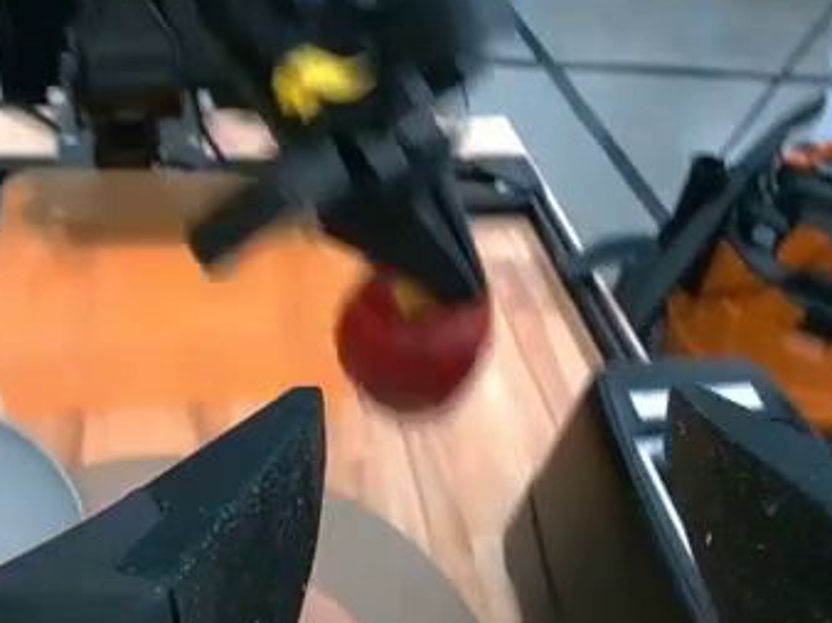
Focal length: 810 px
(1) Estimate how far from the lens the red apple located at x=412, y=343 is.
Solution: 35.4 cm
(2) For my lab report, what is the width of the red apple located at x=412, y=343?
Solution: 6.5 cm
